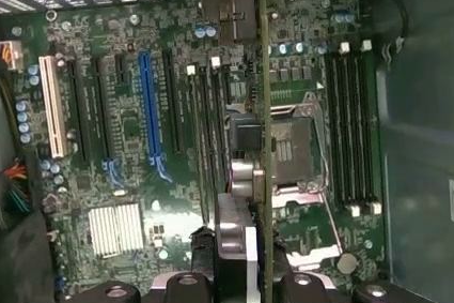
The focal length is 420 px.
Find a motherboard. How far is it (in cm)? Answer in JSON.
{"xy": [128, 89], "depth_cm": 36.9}
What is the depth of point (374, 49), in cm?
38.1
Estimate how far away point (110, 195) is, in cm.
37.4
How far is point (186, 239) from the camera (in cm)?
38.5
